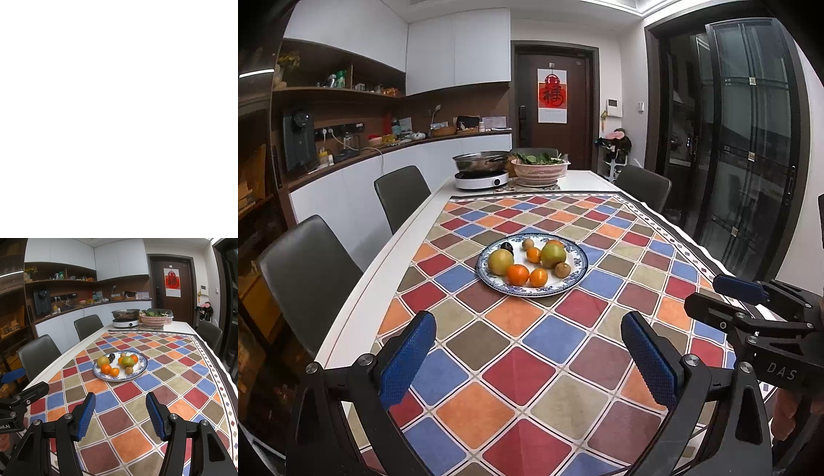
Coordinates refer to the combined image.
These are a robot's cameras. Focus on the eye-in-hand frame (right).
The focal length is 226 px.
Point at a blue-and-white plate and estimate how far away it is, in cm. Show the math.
Location: (577, 273)
Endpoints: (476, 265), (588, 265)
Size in the image = 588 - 476 = 112 px
True size ~ 21.7 cm
Depth = focal length * true size / size in the image = 226 * 21.7 / 112 = 43.8 cm
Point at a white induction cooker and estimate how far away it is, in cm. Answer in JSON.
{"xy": [476, 182], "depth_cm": 88.4}
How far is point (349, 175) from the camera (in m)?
0.85
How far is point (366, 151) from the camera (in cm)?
112.1
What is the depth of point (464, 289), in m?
0.39
